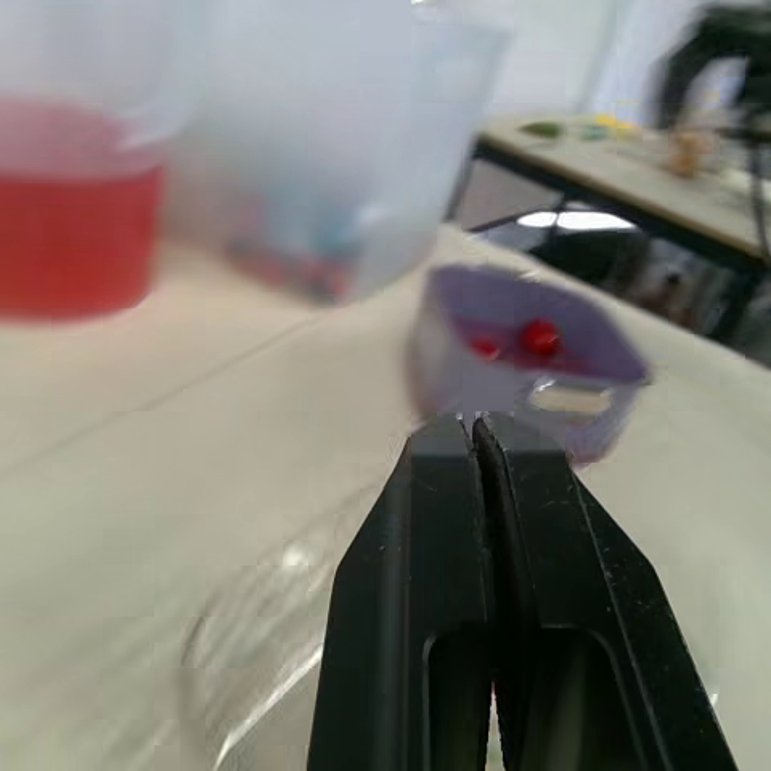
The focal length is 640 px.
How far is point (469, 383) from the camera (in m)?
0.384
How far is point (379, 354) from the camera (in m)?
0.488
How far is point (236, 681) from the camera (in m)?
0.243
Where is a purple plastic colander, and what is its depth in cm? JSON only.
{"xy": [473, 378], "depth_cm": 38.1}
